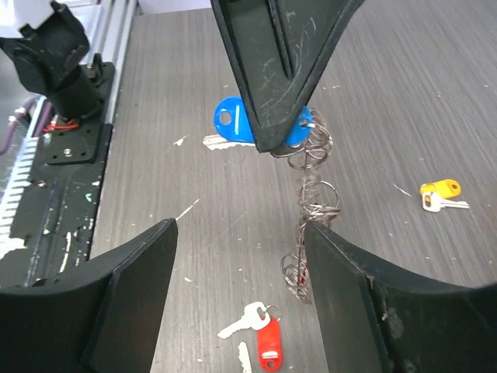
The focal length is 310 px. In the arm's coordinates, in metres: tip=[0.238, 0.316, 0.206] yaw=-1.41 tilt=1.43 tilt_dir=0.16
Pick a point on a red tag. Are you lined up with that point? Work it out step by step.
Red tag: pixel (268, 336)
Spot straight below the gripper: (246, 305)
Offset right in the picture: about 0.021 m
Offset up in the picture: about -0.029 m
Picture right, in the arm's axes = (cos(yaw), sin(yaw)) = (cos(-1.41), sin(-1.41)) = (0.160, -0.987)
Picture up, in the arm's axes = (-sin(yaw), cos(yaw)) = (0.987, 0.160)
Move = offset right * picture right + offset up * picture up = 0.021 * (0.160, -0.987) + (-0.029) * (0.987, 0.160) = (-0.025, -0.025) m
Goal = tip + move = (0.238, 0.316) + (-0.025, -0.025) = (0.213, 0.291) m
Distance to move = sqrt((-0.025)^2 + (-0.025)^2) = 0.035 m
Lined up (within 0.02 m)? 0.035 >= 0.02, so no
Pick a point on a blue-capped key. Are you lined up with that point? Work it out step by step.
Blue-capped key: pixel (231, 124)
Spot straight below the gripper: (246, 305)
Offset right in the picture: about -0.003 m
Offset up in the picture: about 0.043 m
Picture right, in the arm's axes = (cos(yaw), sin(yaw)) = (cos(-1.41), sin(-1.41)) = (0.160, -0.987)
Picture up, in the arm's axes = (-sin(yaw), cos(yaw)) = (0.987, 0.160)
Move = offset right * picture right + offset up * picture up = -0.003 * (0.160, -0.987) + 0.043 * (0.987, 0.160) = (0.042, 0.010) m
Goal = tip + move = (0.238, 0.316) + (0.042, 0.010) = (0.280, 0.326) m
Distance to move = sqrt(0.042^2 + 0.010^2) = 0.043 m
Lined up (within 0.02 m)? 0.043 >= 0.02, so no
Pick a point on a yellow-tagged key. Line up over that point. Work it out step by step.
Yellow-tagged key: pixel (447, 188)
Spot straight below the gripper: (246, 305)
Offset right in the picture: about 0.239 m
Offset up in the picture: about 0.126 m
Picture right, in the arm's axes = (cos(yaw), sin(yaw)) = (cos(-1.41), sin(-1.41)) = (0.160, -0.987)
Picture up, in the arm's axes = (-sin(yaw), cos(yaw)) = (0.987, 0.160)
Move = offset right * picture right + offset up * picture up = 0.239 * (0.160, -0.987) + 0.126 * (0.987, 0.160) = (0.163, -0.216) m
Goal = tip + move = (0.238, 0.316) + (0.163, -0.216) = (0.401, 0.100) m
Distance to move = sqrt(0.163^2 + (-0.216)^2) = 0.271 m
Lined up before the move (within 0.02 m)? 0.271 >= 0.02, so no
